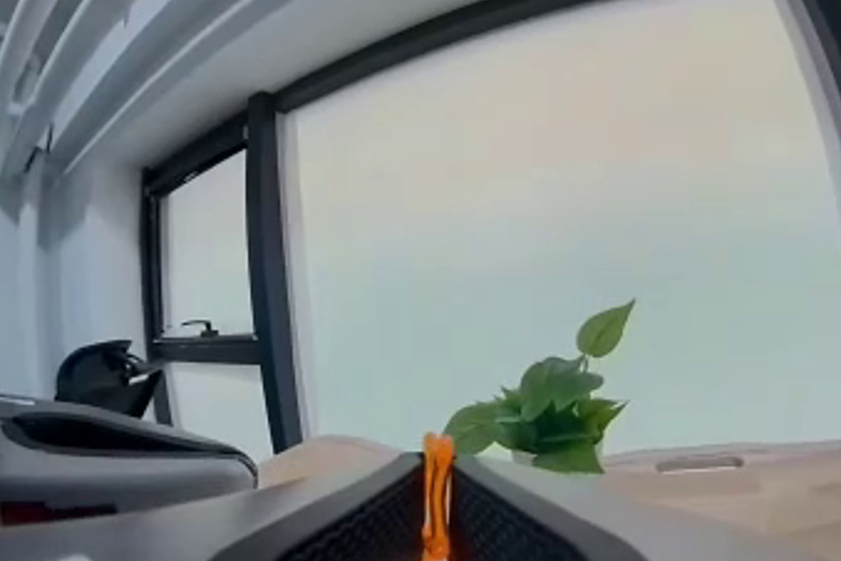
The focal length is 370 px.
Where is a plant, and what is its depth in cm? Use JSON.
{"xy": [554, 420], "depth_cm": 34.0}
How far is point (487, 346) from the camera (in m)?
0.931
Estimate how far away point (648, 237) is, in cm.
78.2
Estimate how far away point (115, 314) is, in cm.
134.7
